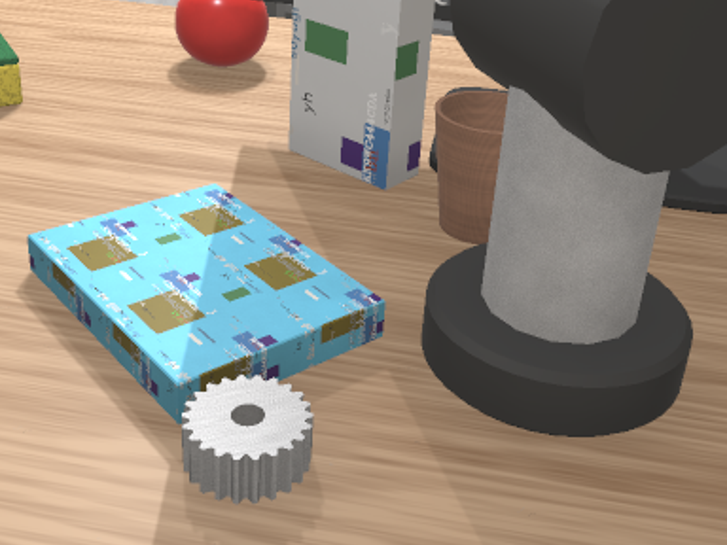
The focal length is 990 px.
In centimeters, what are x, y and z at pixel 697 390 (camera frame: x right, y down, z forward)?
(16.4, 5.8, 49.0)

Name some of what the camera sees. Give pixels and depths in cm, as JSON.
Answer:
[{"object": "box", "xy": [362, 36], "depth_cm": 62.0}, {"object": "gear", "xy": [247, 438], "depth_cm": 40.5}]

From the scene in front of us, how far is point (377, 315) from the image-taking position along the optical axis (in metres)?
0.501

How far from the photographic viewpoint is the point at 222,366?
0.445 m

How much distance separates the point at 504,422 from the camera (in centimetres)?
45.9

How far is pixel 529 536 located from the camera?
0.401 m

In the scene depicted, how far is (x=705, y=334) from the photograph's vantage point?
21.00 inches

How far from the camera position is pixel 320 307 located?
0.490 metres

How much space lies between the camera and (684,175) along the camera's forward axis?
0.686 m

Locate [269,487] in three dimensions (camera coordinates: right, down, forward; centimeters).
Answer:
(-3.8, 8.6, 40.5)

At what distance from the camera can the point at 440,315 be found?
47.2 cm
